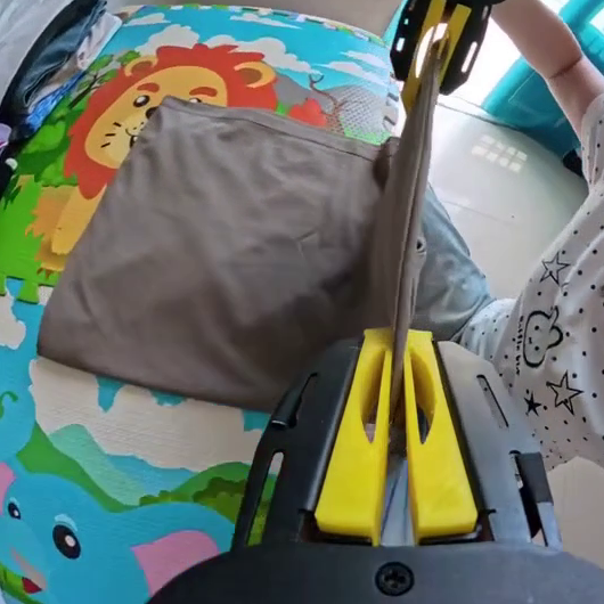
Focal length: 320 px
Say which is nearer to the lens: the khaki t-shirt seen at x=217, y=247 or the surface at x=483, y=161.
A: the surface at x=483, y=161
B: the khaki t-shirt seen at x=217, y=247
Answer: B
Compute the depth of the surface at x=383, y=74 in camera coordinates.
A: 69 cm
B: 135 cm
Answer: A
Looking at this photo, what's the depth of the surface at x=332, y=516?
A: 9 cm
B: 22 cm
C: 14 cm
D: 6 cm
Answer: D
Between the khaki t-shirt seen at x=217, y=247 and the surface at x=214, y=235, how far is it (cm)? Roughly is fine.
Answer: 2 cm.
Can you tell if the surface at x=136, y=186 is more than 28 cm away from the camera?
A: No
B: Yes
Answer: B
